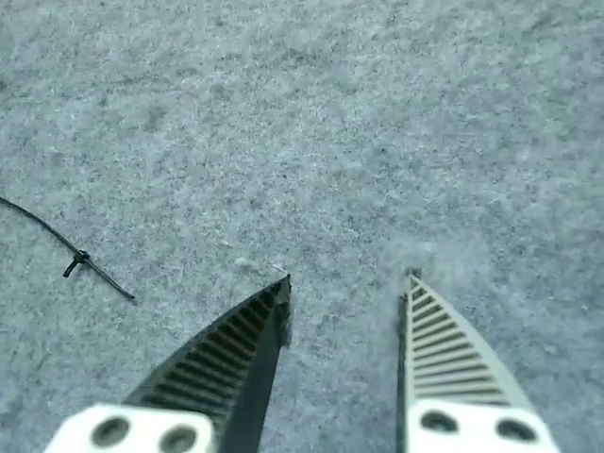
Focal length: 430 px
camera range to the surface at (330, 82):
0.18 m
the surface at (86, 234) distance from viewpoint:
0.20 m
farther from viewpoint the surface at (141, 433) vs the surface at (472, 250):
The surface at (472, 250)
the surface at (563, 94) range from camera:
0.16 m
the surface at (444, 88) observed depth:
0.17 m
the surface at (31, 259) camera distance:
0.21 m
